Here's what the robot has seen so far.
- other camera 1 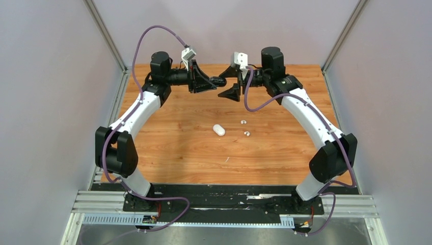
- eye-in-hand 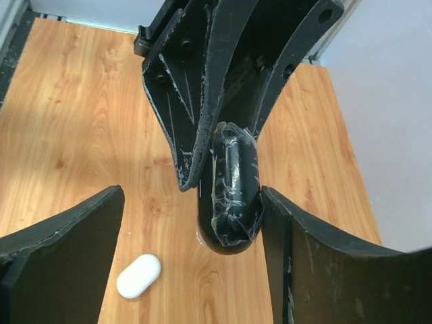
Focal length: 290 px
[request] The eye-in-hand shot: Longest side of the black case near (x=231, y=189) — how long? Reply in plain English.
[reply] It's about 2.7 inches long.
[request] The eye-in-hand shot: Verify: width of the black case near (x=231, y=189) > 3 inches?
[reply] No
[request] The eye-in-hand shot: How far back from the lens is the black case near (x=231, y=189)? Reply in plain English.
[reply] 5.4 inches or so.
